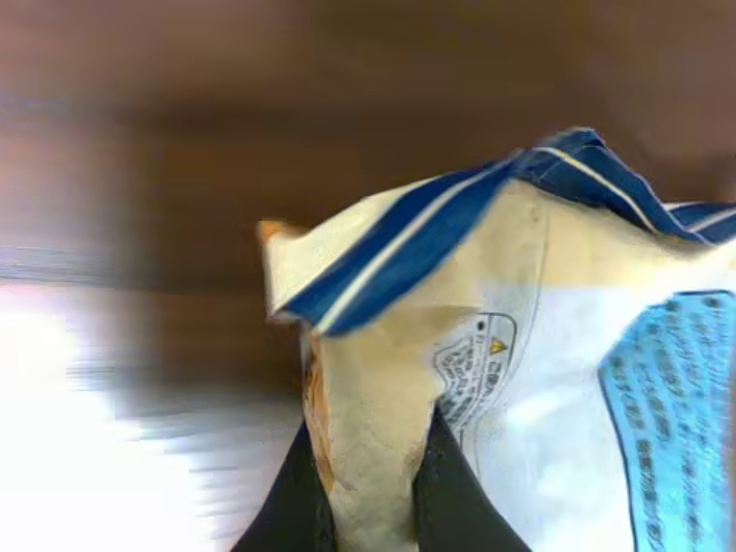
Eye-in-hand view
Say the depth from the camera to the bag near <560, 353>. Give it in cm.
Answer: 10.4 cm.
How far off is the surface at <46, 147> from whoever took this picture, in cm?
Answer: 7.9 cm.
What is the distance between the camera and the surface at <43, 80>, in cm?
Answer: 7.7 cm.
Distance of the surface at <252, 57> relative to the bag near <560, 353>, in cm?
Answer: 8.3 cm.
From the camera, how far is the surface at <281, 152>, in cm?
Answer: 9.1 cm.
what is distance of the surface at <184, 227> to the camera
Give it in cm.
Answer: 8.9 cm.
